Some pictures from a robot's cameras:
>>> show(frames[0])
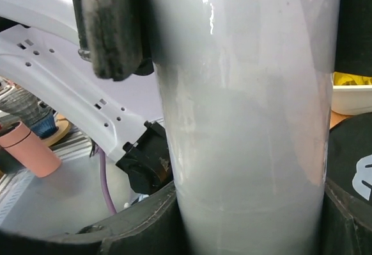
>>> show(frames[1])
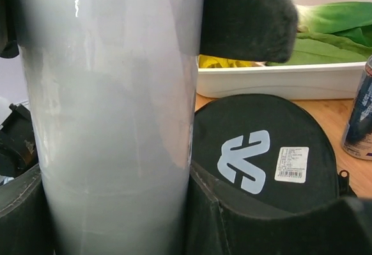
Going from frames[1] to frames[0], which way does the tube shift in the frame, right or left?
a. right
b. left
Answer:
a
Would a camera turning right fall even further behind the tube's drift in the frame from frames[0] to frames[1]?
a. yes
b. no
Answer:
a
